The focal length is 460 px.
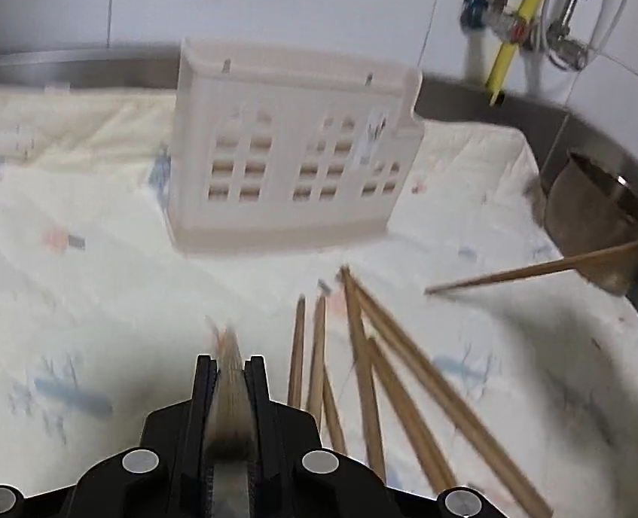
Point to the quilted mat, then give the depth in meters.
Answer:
(1, 309), 0.240 meters

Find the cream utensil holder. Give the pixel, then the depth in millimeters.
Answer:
[295,151], 305 millimeters

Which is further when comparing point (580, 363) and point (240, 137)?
point (580, 363)

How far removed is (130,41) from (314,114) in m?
0.189

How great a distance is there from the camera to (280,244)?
358 millimetres

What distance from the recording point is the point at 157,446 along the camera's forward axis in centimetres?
8.1

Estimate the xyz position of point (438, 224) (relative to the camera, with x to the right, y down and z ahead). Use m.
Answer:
(0.123, -0.034, 0.462)

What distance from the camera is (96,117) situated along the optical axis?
324 millimetres

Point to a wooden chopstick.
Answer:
[229, 407]

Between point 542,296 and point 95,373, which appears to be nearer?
point 95,373

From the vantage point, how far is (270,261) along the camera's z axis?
0.350m

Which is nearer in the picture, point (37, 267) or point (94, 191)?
point (37, 267)

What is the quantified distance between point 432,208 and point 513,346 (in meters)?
0.185

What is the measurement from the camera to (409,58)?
0.477 metres

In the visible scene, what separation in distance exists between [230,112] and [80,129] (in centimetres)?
14.8

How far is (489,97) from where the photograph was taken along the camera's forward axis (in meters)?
0.533

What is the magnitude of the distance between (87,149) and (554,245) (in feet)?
1.641

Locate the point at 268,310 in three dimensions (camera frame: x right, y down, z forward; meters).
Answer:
(-0.034, 0.035, 0.312)

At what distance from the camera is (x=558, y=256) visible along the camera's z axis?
1.599 feet

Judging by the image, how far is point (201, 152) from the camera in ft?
0.926
